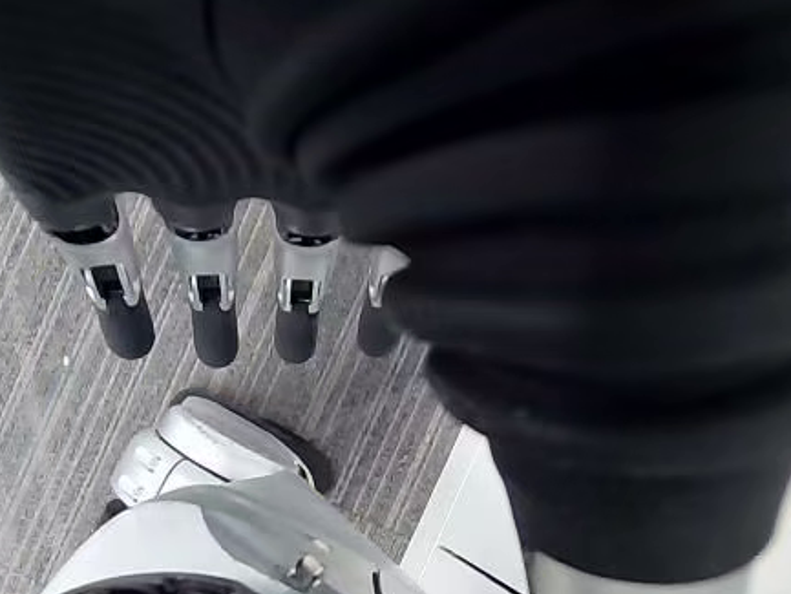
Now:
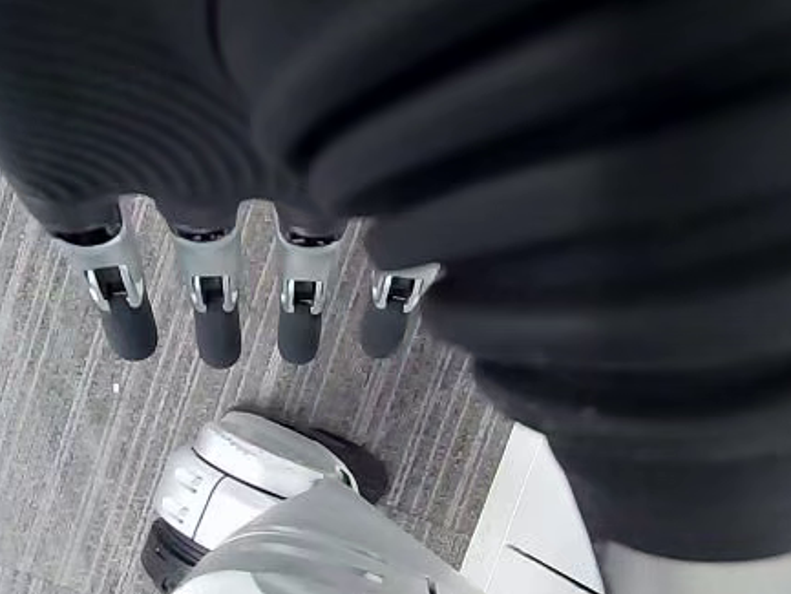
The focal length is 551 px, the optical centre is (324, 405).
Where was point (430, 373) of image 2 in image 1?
[382, 375]
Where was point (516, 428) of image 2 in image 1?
[462, 434]
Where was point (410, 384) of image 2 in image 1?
[361, 384]
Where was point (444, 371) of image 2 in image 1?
[396, 374]
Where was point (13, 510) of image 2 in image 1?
out of view
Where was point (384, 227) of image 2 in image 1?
on the gripper
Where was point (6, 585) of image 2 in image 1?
out of view
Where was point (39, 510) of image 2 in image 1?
out of view
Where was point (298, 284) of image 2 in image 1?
on the gripper
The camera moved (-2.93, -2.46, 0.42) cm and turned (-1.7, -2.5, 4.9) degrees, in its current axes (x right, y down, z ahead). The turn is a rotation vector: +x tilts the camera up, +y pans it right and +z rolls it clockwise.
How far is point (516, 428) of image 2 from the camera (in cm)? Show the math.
Match in image 1: (462, 434)
Lens distortion: small
Corrected for the turn = (462, 434) rotated by (1.7, 2.5, -4.9) degrees = (489, 405)
Disparity in x = 489 − 516 = -27 px
Pixels from centre = 489 − 324 = 165 px
Depth = (focal length × move right − pixels from centre × move ahead) ÷ disparity = (551 × (-2.93) − 165 × 0.42) ÷ (-27) = (-1614.43 − 69.3) ÷ (-27) = -1683.73 ÷ (-27) = 62.4 cm
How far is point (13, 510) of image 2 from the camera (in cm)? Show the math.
Match in image 1: out of view, so can't triangulate
Depth ≈ 63.3 cm
